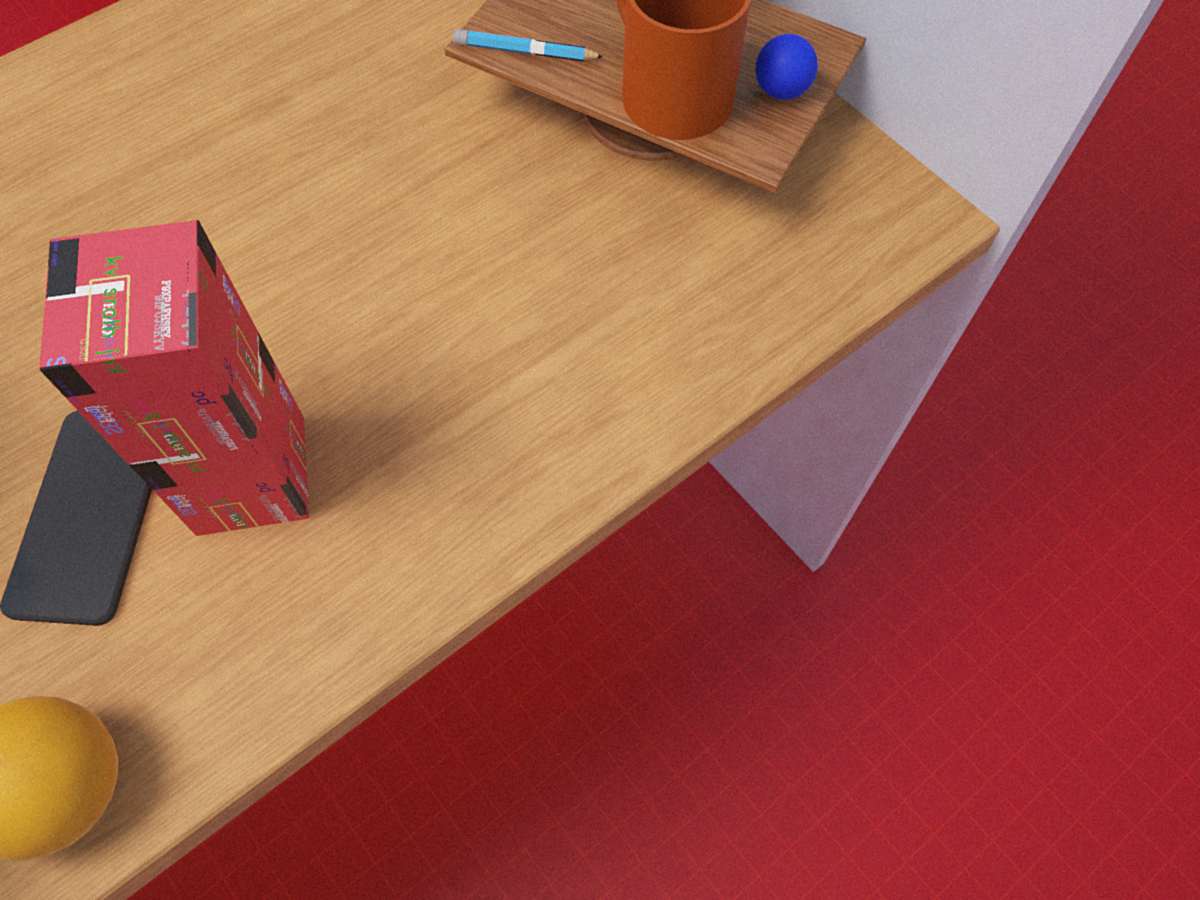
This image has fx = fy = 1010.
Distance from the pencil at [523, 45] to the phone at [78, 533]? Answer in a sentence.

As the crow flies, the phone at [78, 533] to the pencil at [523, 45] is 44.8 centimeters.

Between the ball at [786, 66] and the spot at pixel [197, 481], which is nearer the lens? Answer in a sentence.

Of the two, the spot at pixel [197, 481] and the ball at [786, 66], the one nearest the camera is the spot at pixel [197, 481].

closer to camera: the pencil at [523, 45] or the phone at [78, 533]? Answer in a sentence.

Of the pencil at [523, 45] and the phone at [78, 533], nearest the camera position is the phone.

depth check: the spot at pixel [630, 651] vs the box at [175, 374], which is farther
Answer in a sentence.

In this photo, of the spot at pixel [630, 651] and the box at [175, 374], the more distant one is the spot at pixel [630, 651].

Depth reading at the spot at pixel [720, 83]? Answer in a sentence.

The spot at pixel [720, 83] sits 66.3 centimeters from the camera.

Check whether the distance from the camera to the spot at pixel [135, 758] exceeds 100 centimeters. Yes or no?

No.

